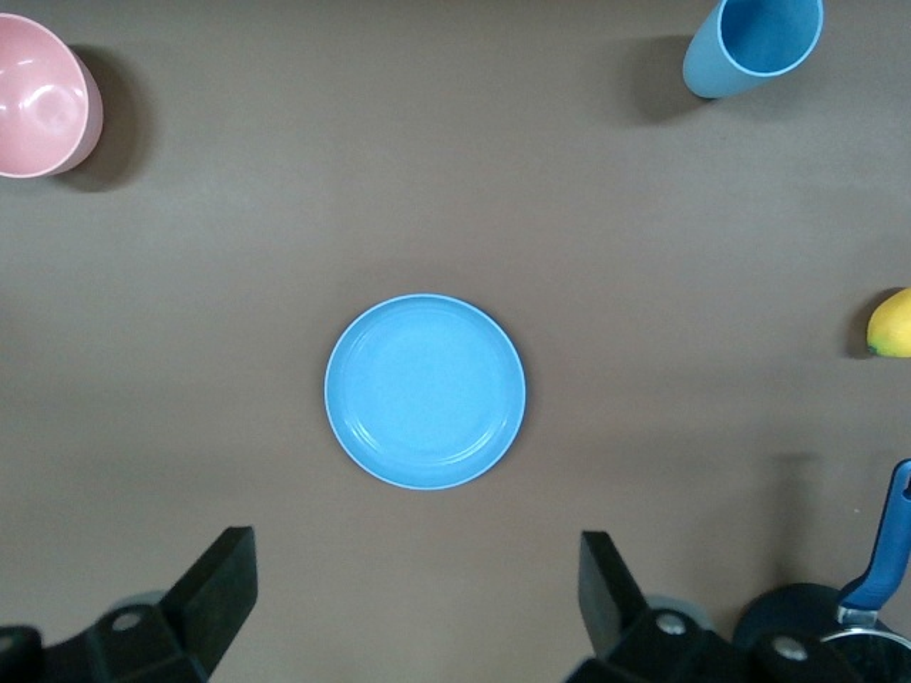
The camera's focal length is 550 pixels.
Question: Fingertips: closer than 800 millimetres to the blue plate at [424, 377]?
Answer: yes

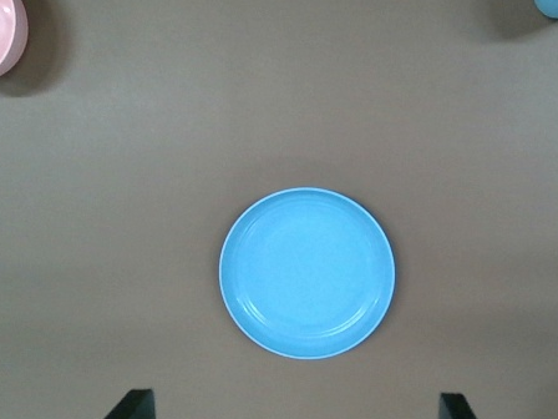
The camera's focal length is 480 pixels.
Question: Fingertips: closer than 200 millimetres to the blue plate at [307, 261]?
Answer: no

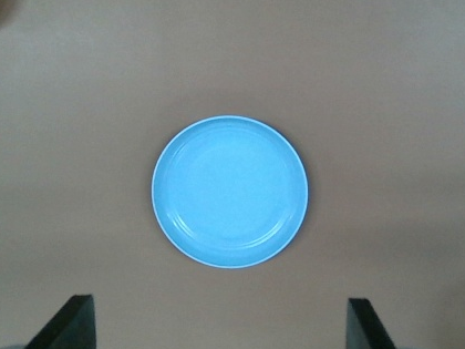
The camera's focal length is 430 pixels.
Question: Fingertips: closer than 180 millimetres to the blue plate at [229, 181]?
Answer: no

